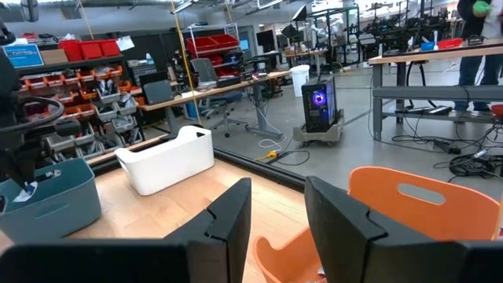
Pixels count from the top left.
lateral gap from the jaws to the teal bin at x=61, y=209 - left by 32.3 centimetres
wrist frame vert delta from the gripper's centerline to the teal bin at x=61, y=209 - down by 18.9 centimetres
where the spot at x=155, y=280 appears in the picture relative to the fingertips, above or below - below
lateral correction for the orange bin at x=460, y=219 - right
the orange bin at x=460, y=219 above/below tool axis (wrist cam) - down by 10.4 centimetres
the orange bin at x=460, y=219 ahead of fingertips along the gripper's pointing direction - 11.4 centimetres
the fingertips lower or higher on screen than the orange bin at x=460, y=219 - higher
